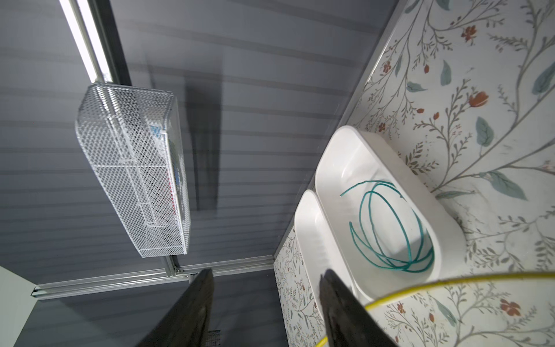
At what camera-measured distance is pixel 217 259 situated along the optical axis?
2.966 feet

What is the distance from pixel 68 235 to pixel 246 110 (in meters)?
0.644

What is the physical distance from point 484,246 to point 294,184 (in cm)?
44.1

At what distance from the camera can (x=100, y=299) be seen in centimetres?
76.8

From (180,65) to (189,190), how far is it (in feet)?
1.033

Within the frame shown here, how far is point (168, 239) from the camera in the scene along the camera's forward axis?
0.453m

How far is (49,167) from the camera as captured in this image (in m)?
0.408

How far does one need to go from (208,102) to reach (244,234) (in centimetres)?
54.8

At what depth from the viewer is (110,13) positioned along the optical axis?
0.269m

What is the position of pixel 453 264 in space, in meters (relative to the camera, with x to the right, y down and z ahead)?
(0.204, 0.098, 0.212)

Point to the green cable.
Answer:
(390, 225)

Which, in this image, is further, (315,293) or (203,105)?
(315,293)

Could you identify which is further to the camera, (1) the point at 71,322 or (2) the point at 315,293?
(1) the point at 71,322

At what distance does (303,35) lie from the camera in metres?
0.335

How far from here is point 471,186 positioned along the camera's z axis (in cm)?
22.0

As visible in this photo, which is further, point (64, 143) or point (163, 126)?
point (64, 143)

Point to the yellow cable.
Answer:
(450, 280)

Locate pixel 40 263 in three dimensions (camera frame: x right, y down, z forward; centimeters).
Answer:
(-75.7, 29.6, 64.8)

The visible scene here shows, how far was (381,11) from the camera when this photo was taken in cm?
33.4
